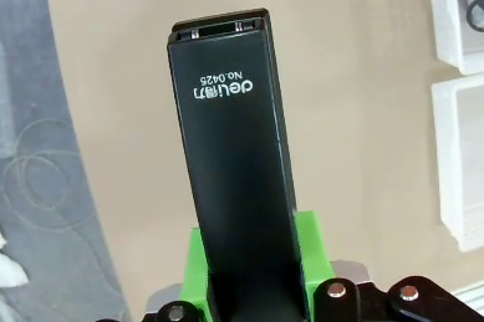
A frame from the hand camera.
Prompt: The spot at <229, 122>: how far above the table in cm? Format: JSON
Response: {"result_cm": 39.6}

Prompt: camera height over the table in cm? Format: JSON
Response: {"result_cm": 51.0}

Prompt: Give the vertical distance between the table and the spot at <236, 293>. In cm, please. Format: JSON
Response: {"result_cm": 39.8}

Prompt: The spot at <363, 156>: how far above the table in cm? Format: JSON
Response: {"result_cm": 0.0}

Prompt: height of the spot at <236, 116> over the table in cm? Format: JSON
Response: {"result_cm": 39.6}

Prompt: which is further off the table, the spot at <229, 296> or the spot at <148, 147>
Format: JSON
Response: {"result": "spot at <229, 296>"}

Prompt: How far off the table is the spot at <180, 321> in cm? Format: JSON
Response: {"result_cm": 41.9}

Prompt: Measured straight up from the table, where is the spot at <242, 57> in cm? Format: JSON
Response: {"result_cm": 39.5}

